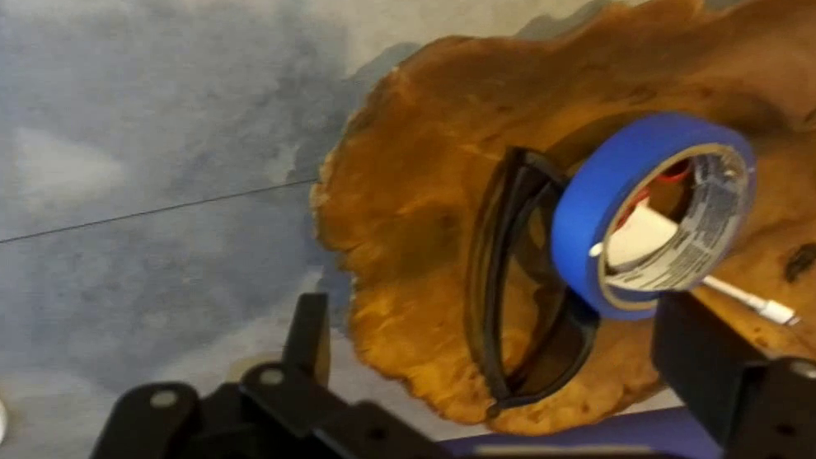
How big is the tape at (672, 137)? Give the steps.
Physical size ≈ 9.6 cm
Edge pixels: (574, 290), (733, 131)
Size in pixels = sqrt((733 - 574)^2 + (290 - 131)^2) = 225 px
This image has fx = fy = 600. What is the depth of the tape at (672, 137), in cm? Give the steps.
Depth = focal length * physical size / size in pixels = 600 * 9.6 / 225 = 25.6 cm
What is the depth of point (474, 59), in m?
0.235
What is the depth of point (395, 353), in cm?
31.6
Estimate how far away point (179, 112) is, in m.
0.292
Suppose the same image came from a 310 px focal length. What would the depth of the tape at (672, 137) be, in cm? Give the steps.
Depth = focal length * physical size / size in pixels = 310 * 9.6 / 225 = 13.2 cm
